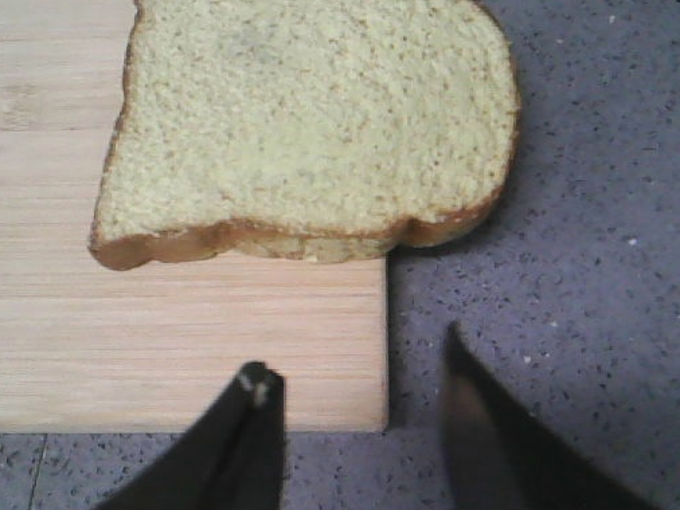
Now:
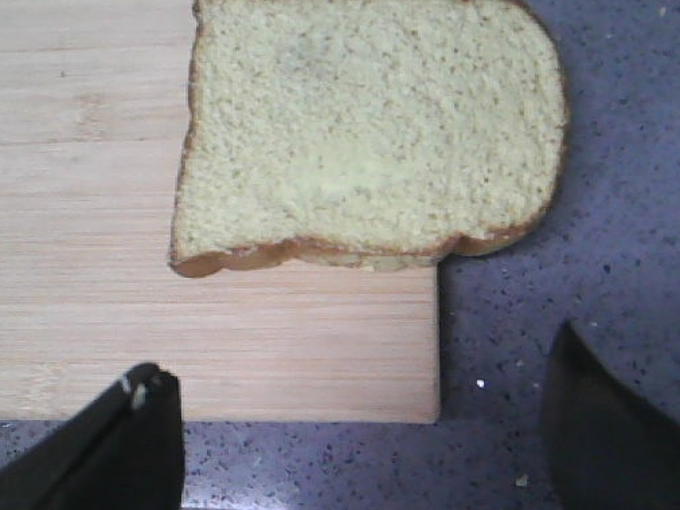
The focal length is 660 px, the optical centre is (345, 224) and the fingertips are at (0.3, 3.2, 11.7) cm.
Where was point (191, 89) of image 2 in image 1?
[126, 72]
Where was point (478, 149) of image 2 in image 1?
[427, 133]
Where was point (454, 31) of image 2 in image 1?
[403, 20]
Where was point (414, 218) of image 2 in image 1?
[360, 200]
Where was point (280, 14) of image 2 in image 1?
[224, 2]
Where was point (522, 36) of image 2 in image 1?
[471, 27]
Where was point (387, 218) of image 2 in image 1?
[331, 200]
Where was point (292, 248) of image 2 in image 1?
[227, 234]
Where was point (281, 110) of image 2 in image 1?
[221, 93]
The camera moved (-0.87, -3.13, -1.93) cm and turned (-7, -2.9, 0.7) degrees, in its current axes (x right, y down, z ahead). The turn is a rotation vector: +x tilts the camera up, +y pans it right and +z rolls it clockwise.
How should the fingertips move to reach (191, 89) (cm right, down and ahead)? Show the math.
Match in image 1: (126, 72)
Lens distortion: small
Without the rotation = (126, 72) rotated by (7, 2.9, -0.7) degrees = (153, -10)
Disparity in y = -10 - 89 = -99 px
Pixels from centre = -10 - 224 = -234 px
Depth = (focal length * move down - pixels from centre * move ahead) / disparity = (660 * (-3.13) - (-234) * (-1.93)) / (-99) = (-2065.8 - 451.62) / (-99) = -2517.42 / (-99) = 25.4 cm
Right of the camera = (x - centre x) * depth / focal length = (191 - 345) * 25.4 / 660 = -5.9 cm
Down from the camera = (y - centre y) * depth / focal length = (89 - 224) * 25.4 / 660 = -5.2 cm
From the fingertips = (right, down, depth) - fingertips = (-5.9, -5.2, 25.4) - (0.3, 3.2, 11.7) = (-6.2, -8.4, 13.7) cm
Is that point where the fingertips would close? no
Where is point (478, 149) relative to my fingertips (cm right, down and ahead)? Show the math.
Match in image 1: (427, 133)
Lens distortion: small
Without the rotation = (427, 133) rotated by (7, 2.9, -0.7) degrees = (462, 47)
Disparity in y = 47 - 149 = -102 px
Pixels from centre = 47 - 224 = -177 px
Depth = (focal length * move down - pixels from centre * move ahead) / disparity = (660 * (-3.13) - (-177) * (-1.93)) / (-102) = (-2065.8 - 341.61) / (-102) = -2407.41 / (-102) = 23.6 cm
Right of the camera = (x - centre x) * depth / focal length = (478 - 345) * 23.6 / 660 = 4.8 cm
Down from the camera = (y - centre y) * depth / focal length = (149 - 224) * 23.6 / 660 = -2.7 cm
From the fingertips = (right, down, depth) - fingertips = (4.8, -2.7, 23.6) - (0.3, 3.2, 11.7) = (4.5, -5.9, 11.9) cm
Is that point where the fingertips would close? no
